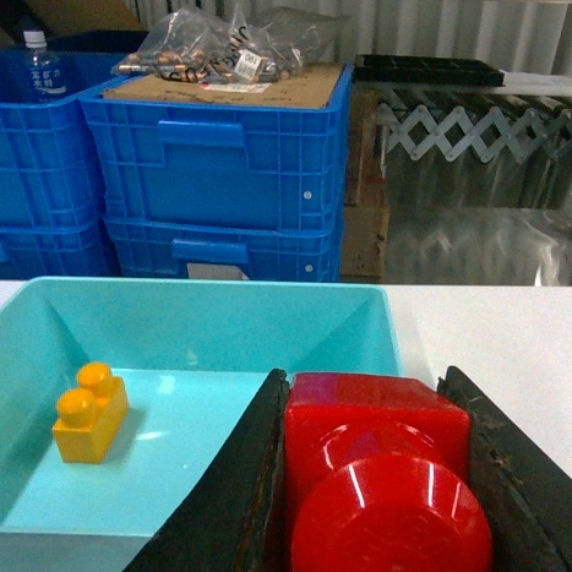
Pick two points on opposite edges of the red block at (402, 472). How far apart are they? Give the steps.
Actual size ≈ 3.0 cm
Endpoints: (286, 472), (467, 472)
Apparent size = 467 − 286 = 181 px
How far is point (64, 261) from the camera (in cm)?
66.6
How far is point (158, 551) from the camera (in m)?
0.06
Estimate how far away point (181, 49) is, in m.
0.76
